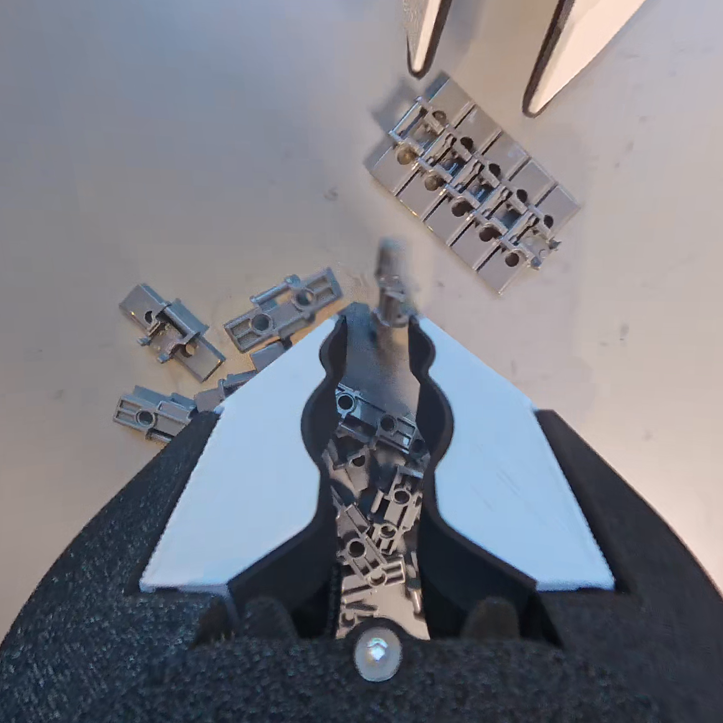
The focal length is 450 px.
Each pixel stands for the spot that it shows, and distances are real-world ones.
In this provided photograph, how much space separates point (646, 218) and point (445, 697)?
15.5cm

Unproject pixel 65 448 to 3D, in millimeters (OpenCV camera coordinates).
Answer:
(-108, 32, 170)

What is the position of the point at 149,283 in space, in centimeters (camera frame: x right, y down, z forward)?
(-7.3, -2.7, 16.0)

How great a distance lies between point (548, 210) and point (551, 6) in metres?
0.061

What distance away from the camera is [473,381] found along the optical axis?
4.02 inches

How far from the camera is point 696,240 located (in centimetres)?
14.5

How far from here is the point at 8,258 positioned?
16.1cm

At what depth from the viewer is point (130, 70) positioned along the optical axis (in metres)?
0.150

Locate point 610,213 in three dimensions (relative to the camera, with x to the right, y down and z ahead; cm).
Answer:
(8.4, -5.0, 14.5)

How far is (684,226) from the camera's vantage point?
144 millimetres

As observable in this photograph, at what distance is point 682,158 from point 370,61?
106 mm

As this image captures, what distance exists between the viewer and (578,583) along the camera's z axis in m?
0.061

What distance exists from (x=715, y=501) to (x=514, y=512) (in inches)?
5.43

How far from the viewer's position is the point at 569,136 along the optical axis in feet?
0.469

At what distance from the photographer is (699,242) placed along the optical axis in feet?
0.474

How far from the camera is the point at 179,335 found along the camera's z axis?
15.7cm
